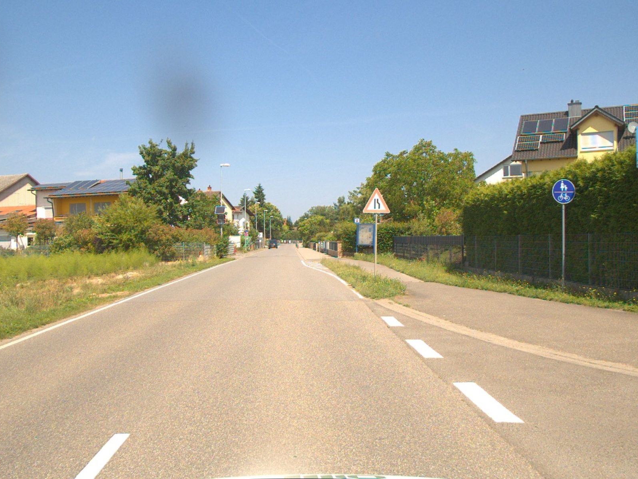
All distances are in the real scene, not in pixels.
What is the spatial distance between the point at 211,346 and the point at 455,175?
156 feet

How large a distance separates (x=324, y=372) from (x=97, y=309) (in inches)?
358

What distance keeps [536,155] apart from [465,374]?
43.3 metres

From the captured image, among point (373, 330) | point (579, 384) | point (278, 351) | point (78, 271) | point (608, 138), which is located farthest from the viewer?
point (608, 138)

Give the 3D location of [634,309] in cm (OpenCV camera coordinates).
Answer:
(645, 136, 1337)

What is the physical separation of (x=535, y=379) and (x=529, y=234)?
14248 mm

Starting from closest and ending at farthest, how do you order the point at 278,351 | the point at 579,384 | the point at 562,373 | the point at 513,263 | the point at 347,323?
the point at 579,384 → the point at 562,373 → the point at 278,351 → the point at 347,323 → the point at 513,263

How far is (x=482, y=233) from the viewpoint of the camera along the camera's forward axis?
25592 millimetres

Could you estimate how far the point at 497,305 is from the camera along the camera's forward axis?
1482 cm

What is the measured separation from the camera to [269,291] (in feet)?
60.1

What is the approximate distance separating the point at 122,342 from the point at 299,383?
389cm

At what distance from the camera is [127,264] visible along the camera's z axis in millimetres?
37422

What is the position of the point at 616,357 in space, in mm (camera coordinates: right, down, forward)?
(3903, 1473, 8566)

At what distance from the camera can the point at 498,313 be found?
13.0m

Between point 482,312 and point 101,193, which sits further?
point 101,193

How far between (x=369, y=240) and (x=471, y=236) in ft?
63.5

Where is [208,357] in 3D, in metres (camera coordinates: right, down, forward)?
(-1.44, 1.46, 8.34)

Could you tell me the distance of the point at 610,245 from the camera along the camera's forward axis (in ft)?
51.2

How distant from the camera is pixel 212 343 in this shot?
9.42 m

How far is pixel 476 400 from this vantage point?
6.36 metres

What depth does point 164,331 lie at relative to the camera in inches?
425

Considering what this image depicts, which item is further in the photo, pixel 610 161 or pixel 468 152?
pixel 468 152
